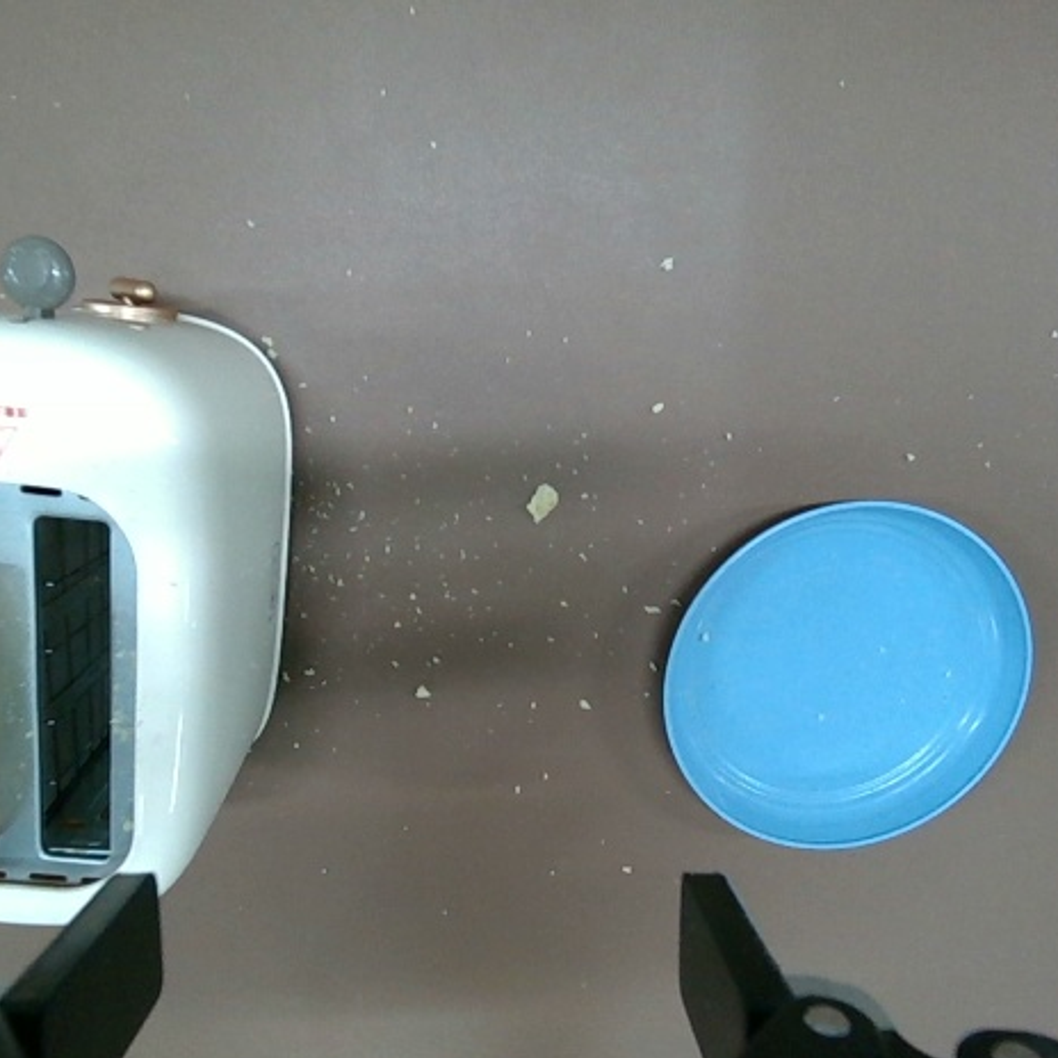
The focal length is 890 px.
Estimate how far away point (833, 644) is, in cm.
47.9
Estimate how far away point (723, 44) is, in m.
0.405
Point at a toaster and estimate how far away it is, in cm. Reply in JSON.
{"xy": [110, 434], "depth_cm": 28.1}
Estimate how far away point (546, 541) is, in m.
0.463
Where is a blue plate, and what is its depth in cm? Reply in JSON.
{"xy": [853, 660], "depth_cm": 48.2}
